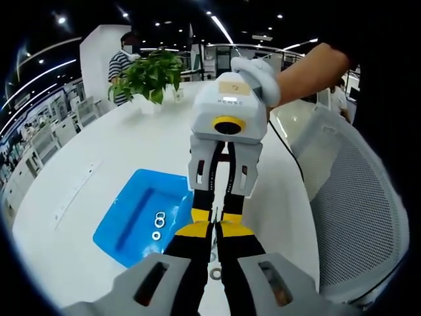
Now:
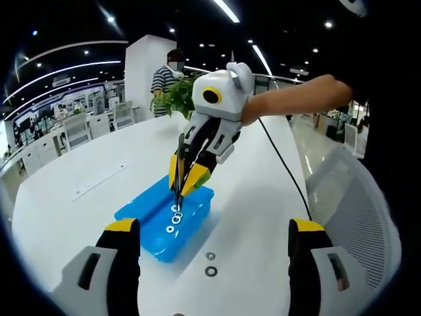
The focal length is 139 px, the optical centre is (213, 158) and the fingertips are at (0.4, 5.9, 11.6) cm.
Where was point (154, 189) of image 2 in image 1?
[126, 191]
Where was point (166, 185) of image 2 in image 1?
[138, 183]
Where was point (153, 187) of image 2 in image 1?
[125, 189]
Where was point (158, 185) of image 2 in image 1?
[130, 185]
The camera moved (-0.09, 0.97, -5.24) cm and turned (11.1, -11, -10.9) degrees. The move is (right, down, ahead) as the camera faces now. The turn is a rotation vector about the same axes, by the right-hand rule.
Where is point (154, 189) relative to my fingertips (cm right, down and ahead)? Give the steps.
Match in image 1: (126, 191)
Lens distortion: large, but it mostly cancels out here
With the camera's turn undone = (126, 191) rotated by (-11.1, 11, 10.9) degrees = (149, 202)
Shift in y = 202 − 189 = 13 px
Pixels from centre = 202 − 158 = 44 px
Depth = (focal length × move down − pixels from centre × move ahead) ÷ shift = (139 × 0.97 − 44 × (-5.24)) ÷ 13 = (134.83 − (-230.56)) ÷ 13 = 365.39 ÷ 13 = 28.1 cm
Right of the camera ≈ -13.1 cm
Down from the camera ≈ 6.7 cm
Offset = (right, down, depth) − fingertips = (-13.1, 6.7, 28.1) − (0.4, 5.9, 11.6) = (-13.5, 0.8, 16.5) cm
Between the fingers? no
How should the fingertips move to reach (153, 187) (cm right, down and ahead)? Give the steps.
Match in image 1: (125, 189)
Lens distortion: large, but it mostly cancels out here
With the camera's turn undone = (125, 189) rotated by (-11.1, 11, 10.9) degrees = (149, 200)
Shift in y = 200 − 187 = 13 px
Pixels from centre = 200 − 158 = 42 px
Depth = (focal length × move down − pixels from centre × move ahead) ÷ shift = (139 × 0.97 − 42 × (-5.24)) ÷ 13 = (134.83 − (-220.08)) ÷ 13 = 354.91 ÷ 13 = 27.3 cm
Right of the camera ≈ -12.8 cm
Down from the camera ≈ 6.2 cm
Offset = (right, down, depth) − fingertips = (-12.8, 6.2, 27.3) − (0.4, 5.9, 11.6) = (-13.2, 0.3, 15.7) cm
Between the fingers? no
